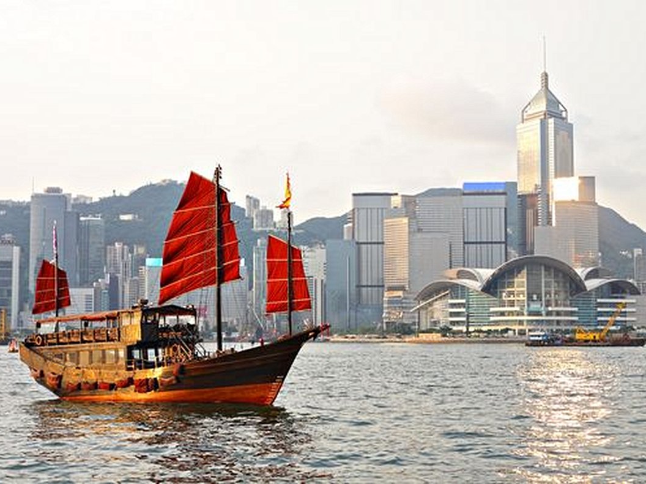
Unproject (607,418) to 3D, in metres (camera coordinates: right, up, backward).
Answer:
(16.23, -10.11, -55.38)

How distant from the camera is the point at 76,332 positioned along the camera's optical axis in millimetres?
65221

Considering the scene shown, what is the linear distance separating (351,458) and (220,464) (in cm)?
553

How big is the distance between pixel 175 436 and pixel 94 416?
11.4 metres

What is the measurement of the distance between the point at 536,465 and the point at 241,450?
1262cm

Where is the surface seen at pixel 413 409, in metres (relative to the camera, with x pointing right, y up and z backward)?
(5.76, -10.61, -61.64)

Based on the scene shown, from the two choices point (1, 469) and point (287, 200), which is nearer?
point (1, 469)

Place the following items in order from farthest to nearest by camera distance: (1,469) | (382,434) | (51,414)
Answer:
(51,414) → (382,434) → (1,469)

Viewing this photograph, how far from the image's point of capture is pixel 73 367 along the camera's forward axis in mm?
64596

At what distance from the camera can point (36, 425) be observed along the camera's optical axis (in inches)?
2104

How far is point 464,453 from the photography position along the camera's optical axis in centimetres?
4151

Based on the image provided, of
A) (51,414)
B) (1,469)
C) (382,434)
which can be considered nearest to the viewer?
(1,469)

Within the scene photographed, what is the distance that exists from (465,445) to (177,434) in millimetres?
14054

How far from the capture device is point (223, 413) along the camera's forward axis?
56275mm

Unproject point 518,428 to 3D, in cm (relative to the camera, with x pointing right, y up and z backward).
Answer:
(1011, -966, -5019)

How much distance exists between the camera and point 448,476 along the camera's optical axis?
36.0m

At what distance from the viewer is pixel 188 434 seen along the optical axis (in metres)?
47.6

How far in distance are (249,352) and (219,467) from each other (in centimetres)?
1903

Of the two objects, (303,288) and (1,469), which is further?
(303,288)

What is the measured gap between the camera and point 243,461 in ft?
129

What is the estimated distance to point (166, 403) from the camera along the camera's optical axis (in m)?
59.5

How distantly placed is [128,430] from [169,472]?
1308 centimetres

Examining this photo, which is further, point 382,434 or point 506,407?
point 506,407
